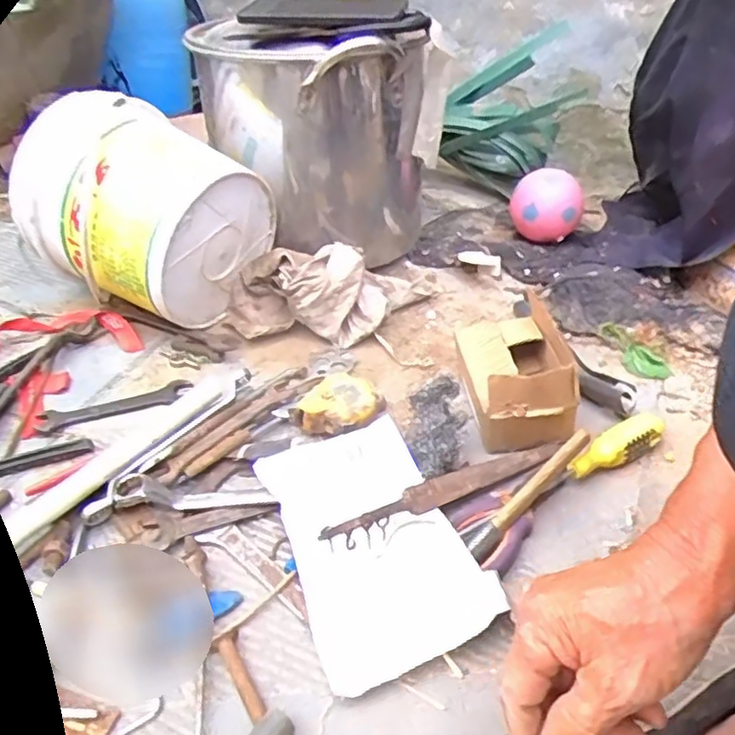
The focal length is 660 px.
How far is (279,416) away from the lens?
598 millimetres

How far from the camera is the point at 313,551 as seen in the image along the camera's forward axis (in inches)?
18.12

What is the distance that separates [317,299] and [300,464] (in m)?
0.21

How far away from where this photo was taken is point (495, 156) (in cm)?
99.8

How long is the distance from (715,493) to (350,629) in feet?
0.79

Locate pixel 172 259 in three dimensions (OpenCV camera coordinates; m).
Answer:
(-0.177, -0.099, 0.603)

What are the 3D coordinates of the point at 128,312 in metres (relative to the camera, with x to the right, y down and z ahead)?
(-0.255, -0.058, 0.707)

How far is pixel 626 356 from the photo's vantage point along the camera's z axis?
27.30 inches

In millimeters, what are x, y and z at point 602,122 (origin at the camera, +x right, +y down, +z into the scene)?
(344, -359, 970)

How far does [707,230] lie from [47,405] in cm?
67.4

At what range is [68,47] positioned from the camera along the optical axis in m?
0.86

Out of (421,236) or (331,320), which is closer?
(331,320)

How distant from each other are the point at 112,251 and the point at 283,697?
40.5 cm

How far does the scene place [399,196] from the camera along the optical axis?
800 millimetres

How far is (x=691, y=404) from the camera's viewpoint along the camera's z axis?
64.7cm

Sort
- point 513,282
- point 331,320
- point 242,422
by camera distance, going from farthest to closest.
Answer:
1. point 513,282
2. point 331,320
3. point 242,422

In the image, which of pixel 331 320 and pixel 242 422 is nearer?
pixel 242 422

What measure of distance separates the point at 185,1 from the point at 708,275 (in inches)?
33.56

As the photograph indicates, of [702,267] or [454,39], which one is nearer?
[702,267]

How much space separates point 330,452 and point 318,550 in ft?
0.27

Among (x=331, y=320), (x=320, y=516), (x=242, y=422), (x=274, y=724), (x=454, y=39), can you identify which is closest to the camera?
(x=274, y=724)

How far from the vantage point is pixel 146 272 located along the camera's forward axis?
1.965ft

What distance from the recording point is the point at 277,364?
26.22 inches
